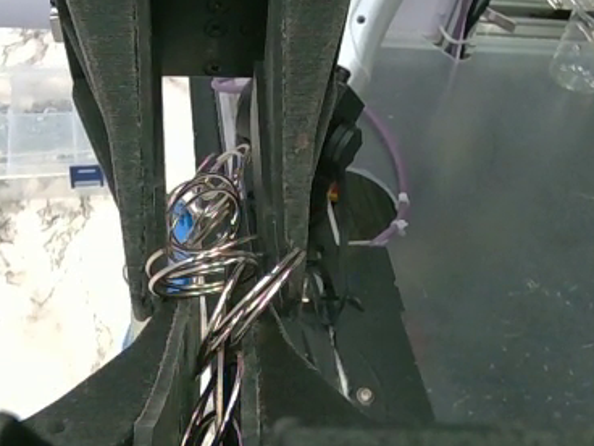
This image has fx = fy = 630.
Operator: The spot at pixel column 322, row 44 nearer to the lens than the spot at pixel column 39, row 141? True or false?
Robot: true
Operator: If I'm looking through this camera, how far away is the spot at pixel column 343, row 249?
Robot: 536mm
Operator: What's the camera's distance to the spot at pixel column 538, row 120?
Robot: 721mm
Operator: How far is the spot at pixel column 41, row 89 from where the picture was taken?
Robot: 566mm
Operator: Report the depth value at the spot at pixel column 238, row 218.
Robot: 152mm
